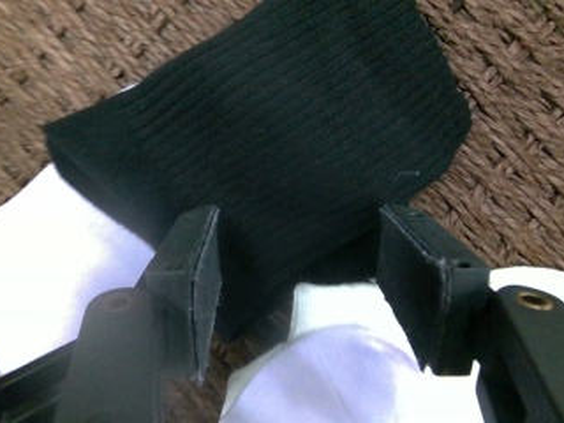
The 3D distance between the black sock at <272, 140> and the spot at <277, 326> comes to 7.2 centimetres.
The black sock at <272, 140> sits 11.4 centimetres from the camera.
Measured from the camera, the spot at <182, 344> is 6.9 centimetres away.
